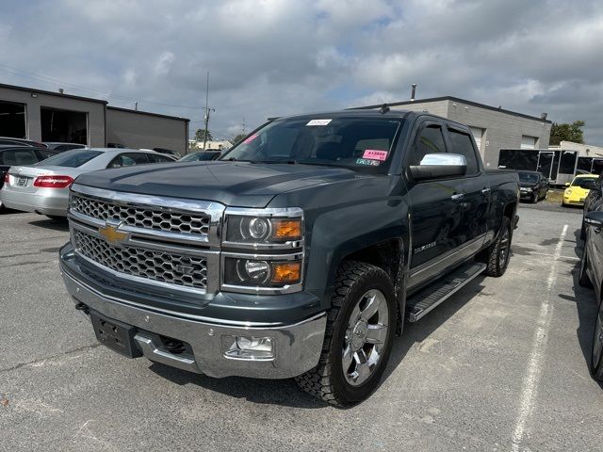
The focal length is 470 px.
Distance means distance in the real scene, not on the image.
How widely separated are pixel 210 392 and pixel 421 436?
4.43 ft

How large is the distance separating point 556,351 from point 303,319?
279cm

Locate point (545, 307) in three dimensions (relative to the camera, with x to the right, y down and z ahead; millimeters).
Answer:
(2771, 924, 5297)

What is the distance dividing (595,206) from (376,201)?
540cm

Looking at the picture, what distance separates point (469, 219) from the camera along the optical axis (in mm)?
4559

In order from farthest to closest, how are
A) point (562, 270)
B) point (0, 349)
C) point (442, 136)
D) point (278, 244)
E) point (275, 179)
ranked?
point (562, 270)
point (442, 136)
point (0, 349)
point (275, 179)
point (278, 244)

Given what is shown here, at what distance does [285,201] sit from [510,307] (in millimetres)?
3902

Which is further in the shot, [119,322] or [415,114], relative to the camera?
[415,114]

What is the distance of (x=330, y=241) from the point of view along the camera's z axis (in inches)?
96.9

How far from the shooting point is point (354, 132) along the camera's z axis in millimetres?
3781

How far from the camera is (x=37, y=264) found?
603cm

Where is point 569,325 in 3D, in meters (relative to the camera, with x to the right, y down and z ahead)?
(2.70, 1.00, 4.71)

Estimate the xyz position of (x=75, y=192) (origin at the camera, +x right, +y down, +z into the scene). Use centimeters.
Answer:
(-148, -22, 306)

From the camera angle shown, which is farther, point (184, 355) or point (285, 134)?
point (285, 134)

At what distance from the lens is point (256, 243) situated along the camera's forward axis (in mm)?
2244

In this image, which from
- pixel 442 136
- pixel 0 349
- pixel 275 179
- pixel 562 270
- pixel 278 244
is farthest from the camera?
pixel 562 270

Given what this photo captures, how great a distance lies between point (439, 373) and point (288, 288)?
1.77 meters

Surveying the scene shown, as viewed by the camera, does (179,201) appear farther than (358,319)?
No

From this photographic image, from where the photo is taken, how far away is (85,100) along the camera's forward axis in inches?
1222

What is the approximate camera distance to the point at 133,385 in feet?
10.2

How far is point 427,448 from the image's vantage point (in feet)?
8.43

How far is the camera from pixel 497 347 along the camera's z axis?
4012mm

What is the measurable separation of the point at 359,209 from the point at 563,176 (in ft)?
105
